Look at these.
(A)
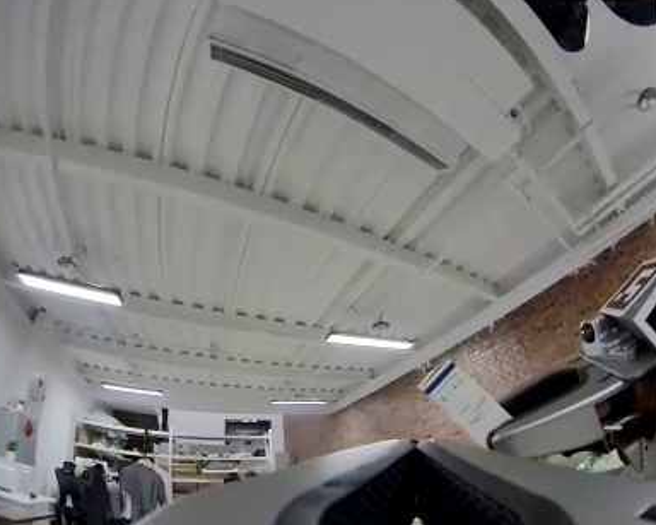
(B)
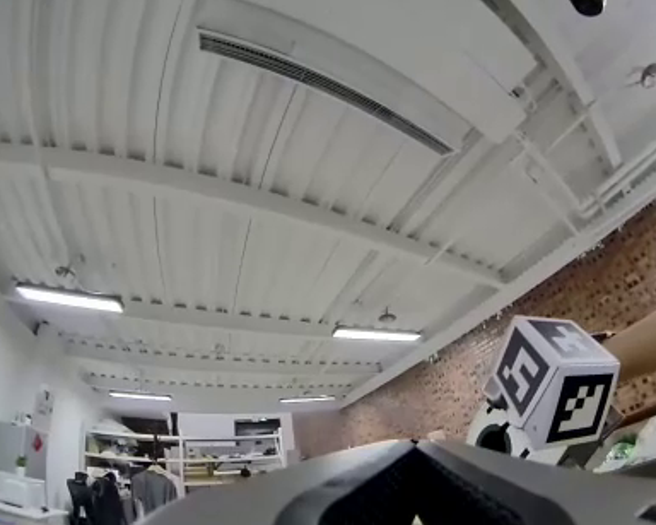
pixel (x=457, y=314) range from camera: 10.3 ft
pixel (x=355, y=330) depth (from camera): 8.5 ft
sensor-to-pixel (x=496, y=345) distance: 8.2 ft
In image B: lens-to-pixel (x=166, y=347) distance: 11.0 ft
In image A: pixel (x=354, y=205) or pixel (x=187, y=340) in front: pixel (x=354, y=205)
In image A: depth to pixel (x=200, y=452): 11.9 ft
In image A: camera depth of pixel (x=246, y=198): 5.8 ft
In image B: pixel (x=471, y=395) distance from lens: 8.3 ft
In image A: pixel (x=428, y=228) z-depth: 6.9 ft
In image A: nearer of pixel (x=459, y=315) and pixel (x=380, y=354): pixel (x=459, y=315)
